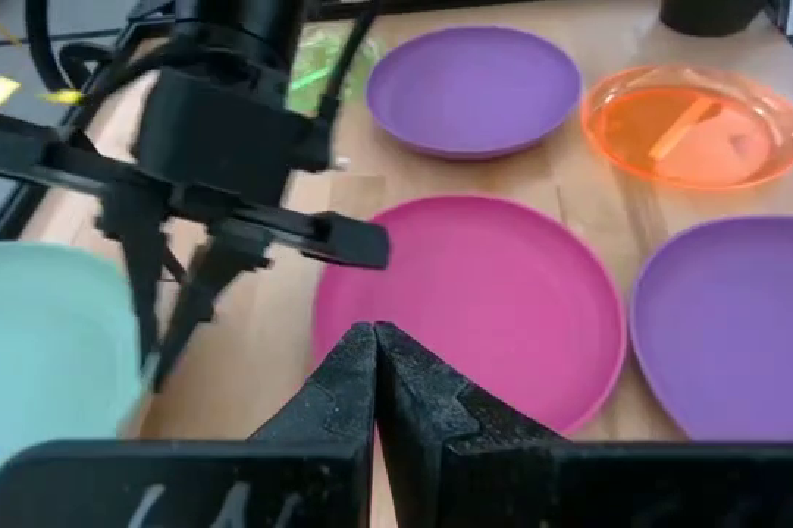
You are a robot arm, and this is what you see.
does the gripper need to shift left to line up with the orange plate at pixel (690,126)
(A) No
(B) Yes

A

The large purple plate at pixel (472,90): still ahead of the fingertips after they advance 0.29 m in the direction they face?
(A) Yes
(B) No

A

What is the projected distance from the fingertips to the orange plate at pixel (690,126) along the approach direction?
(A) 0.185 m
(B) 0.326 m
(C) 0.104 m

B

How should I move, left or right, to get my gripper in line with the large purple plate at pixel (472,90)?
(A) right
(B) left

A

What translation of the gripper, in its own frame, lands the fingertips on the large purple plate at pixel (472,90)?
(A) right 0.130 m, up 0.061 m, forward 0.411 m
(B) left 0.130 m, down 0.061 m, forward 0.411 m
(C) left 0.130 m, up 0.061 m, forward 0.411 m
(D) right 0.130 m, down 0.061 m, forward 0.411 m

A

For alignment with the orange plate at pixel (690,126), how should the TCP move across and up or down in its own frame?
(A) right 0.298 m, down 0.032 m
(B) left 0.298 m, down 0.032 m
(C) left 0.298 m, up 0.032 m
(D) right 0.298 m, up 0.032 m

D

